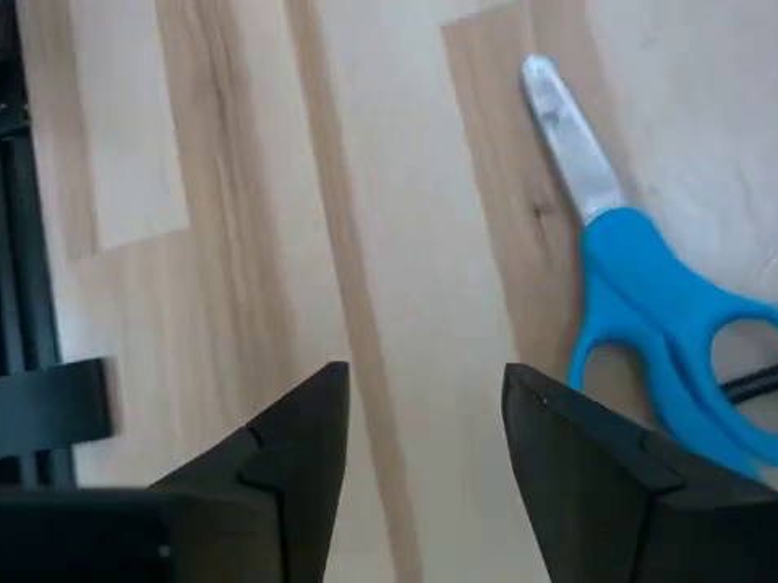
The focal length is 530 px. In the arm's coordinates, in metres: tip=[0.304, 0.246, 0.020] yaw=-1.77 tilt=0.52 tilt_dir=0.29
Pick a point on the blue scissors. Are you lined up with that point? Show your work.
Blue scissors: pixel (660, 313)
Going straight down, the gripper lands at: (449, 375)
Error right in the image: about 0.050 m
Error up in the image: about 0.015 m
Image right, in the arm's axes = (cos(yaw), sin(yaw)) = (cos(-1.77), sin(-1.77)) = (-0.198, -0.980)
Image up, in the arm's axes = (-sin(yaw), cos(yaw)) = (0.980, -0.198)
Move = error right * image right + error up * image up = 0.050 * (-0.198, -0.980) + 0.015 * (0.980, -0.198) = (0.005, -0.052) m
Target = tip + move = (0.304, 0.246) + (0.005, -0.052) = (0.309, 0.194) m
Length of the move = sqrt(0.005^2 + (-0.052)^2) = 0.052 m
Lined up (within 0.02 m)? 0.052 >= 0.02, so no
